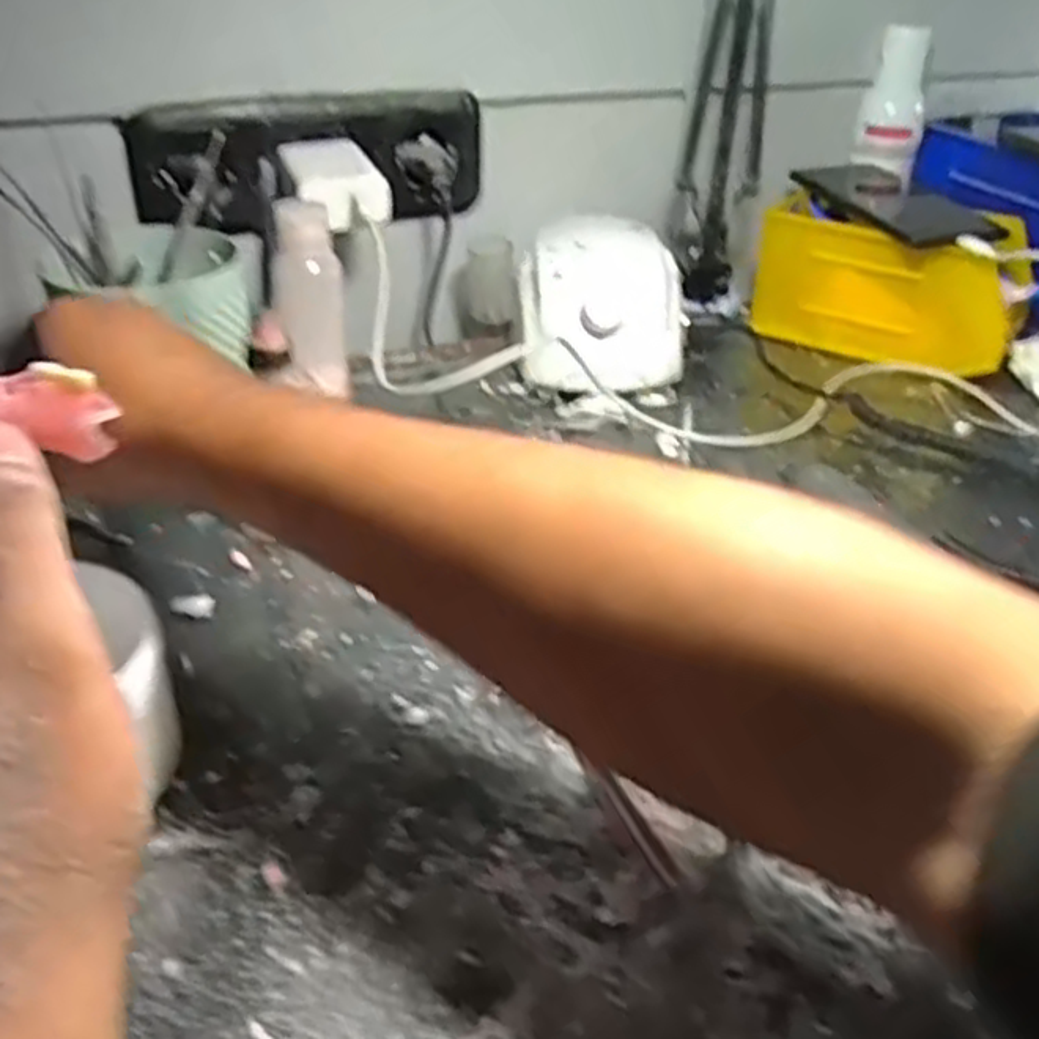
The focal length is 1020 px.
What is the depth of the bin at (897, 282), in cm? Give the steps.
Edge pixels: (757, 258), (1022, 324)
True size ~ 18.8 cm
Size in the image = sqrt((1022 - 757)**2 + (324 - 258)**2) = 273 px
Depth = focal length * true size / size in the image = 1020 * 18.8 / 273 = 70.2 cm
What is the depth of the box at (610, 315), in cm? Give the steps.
Edge pixels: (589, 214), (589, 392)
True size ~ 11.4 cm
Size in the image = 392 - 214 = 178 px
Depth = focal length * true size / size in the image = 1020 * 11.4 / 178 = 65.3 cm
